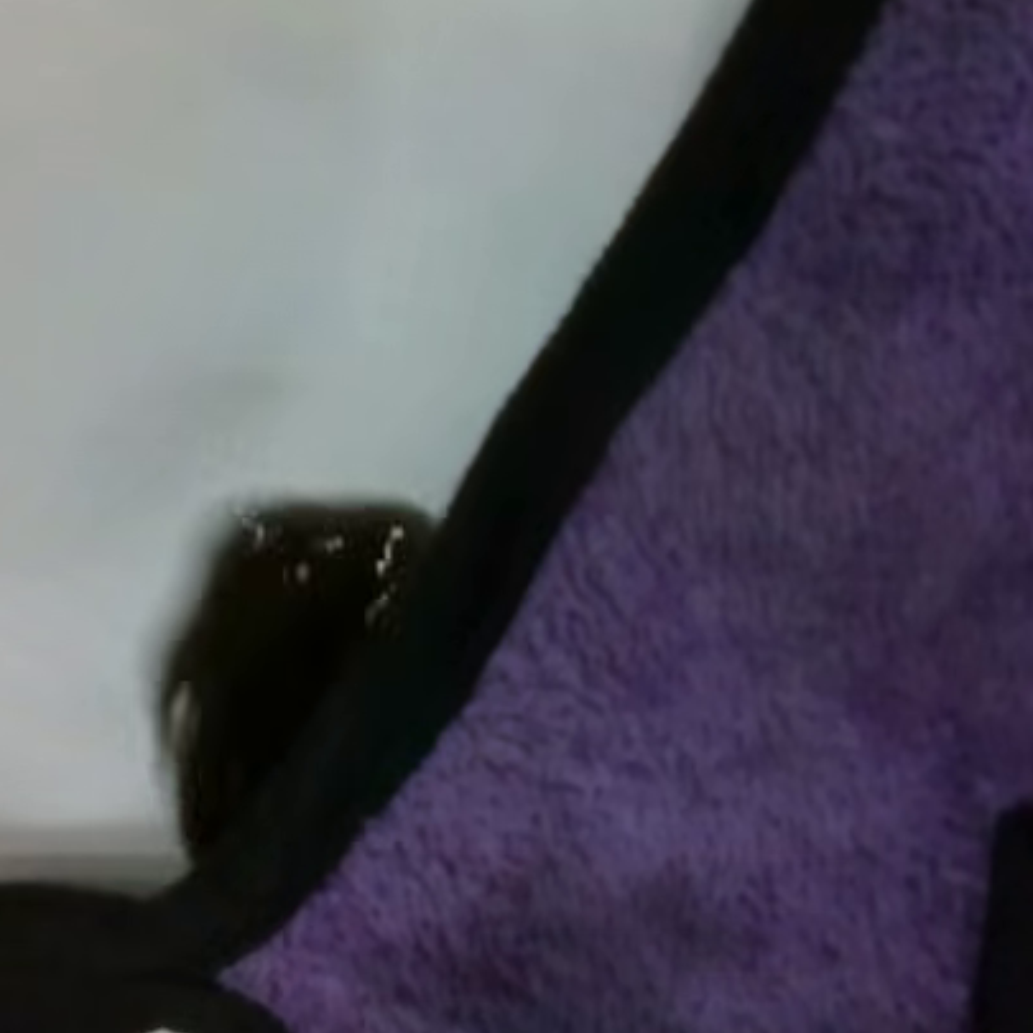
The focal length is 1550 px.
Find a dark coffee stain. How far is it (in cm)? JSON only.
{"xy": [292, 631], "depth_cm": 13.5}
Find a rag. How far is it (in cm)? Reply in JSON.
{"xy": [860, 580], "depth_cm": 13.5}
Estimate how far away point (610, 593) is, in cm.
13.7
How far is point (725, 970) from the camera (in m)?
0.140
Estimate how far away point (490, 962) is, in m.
0.144
